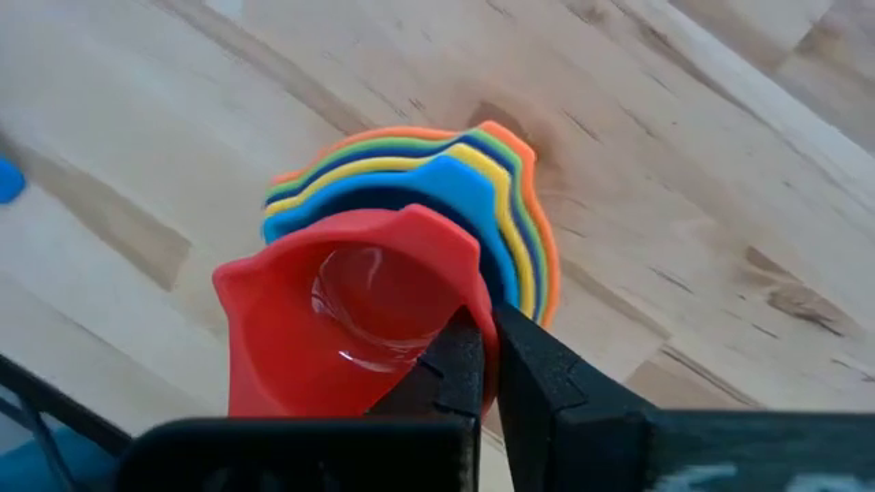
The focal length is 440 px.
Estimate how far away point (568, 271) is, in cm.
17.7
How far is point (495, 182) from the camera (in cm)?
10.6
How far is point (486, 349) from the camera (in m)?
0.086
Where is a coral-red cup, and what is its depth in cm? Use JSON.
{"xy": [342, 301], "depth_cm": 12.4}
